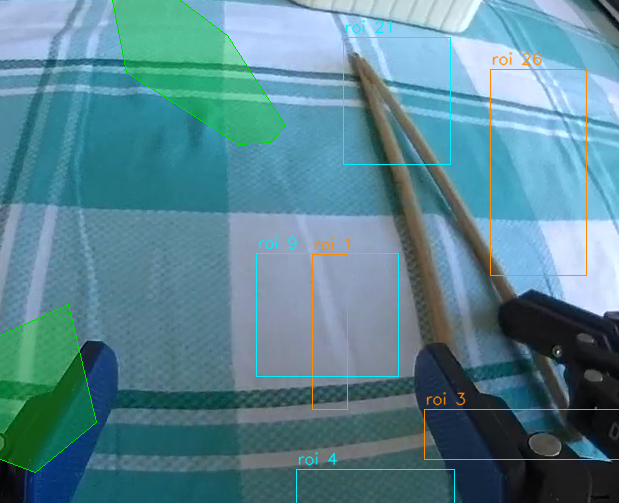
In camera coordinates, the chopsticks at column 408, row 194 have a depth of 0.22 m.
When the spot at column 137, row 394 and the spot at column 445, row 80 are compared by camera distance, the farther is the spot at column 445, row 80.
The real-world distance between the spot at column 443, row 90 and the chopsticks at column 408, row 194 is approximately 0.11 m.
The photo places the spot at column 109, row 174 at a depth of 0.19 m.
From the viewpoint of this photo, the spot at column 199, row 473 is 0.14 m away.
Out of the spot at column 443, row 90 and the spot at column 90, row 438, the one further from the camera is the spot at column 443, row 90.
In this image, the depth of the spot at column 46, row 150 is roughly 0.19 m.
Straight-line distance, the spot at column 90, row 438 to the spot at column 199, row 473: 0.06 m.
